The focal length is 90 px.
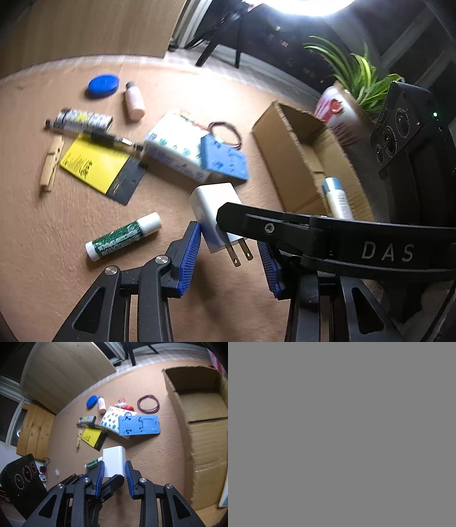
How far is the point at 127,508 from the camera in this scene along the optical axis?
0.459ft

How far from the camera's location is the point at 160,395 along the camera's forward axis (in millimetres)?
160

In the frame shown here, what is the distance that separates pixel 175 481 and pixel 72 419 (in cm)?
40.8

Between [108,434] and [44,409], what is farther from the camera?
[44,409]

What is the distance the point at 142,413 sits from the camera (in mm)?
177

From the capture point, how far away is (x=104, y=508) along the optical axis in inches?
6.56

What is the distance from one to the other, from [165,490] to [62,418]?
54.6 cm

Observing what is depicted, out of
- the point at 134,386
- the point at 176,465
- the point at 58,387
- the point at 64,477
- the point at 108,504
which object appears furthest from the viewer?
the point at 58,387

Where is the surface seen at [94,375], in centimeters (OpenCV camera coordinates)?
(-9.0, -29.1, 30.8)

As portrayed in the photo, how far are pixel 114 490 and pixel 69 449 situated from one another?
0.274 m

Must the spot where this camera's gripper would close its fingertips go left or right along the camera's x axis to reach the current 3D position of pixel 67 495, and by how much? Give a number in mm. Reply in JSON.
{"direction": "left", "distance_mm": 46}

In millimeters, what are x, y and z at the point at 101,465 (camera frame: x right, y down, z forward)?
(-17, 32, 111)

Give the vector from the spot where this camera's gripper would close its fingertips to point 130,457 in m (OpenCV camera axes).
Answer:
(0.030, -0.004, 0.040)

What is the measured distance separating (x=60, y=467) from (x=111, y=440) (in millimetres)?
283

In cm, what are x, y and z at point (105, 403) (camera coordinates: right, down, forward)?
(-2.8, -11.5, 25.3)

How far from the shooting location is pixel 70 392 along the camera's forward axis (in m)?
0.394

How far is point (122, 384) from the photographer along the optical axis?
23.4cm

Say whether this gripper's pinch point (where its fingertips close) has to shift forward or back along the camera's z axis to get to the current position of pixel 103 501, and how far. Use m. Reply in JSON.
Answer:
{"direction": "back", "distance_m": 0.048}

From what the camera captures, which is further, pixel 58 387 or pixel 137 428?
pixel 58 387

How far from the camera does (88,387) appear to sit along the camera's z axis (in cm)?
37.3

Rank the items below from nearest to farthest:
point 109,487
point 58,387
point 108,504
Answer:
1. point 109,487
2. point 108,504
3. point 58,387

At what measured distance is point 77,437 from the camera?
0.958ft

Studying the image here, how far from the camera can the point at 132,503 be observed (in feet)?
0.454

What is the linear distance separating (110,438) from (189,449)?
167 millimetres

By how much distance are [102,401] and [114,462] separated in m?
0.191

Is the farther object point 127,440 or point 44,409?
point 44,409

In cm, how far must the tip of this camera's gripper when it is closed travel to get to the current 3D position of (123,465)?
1.4
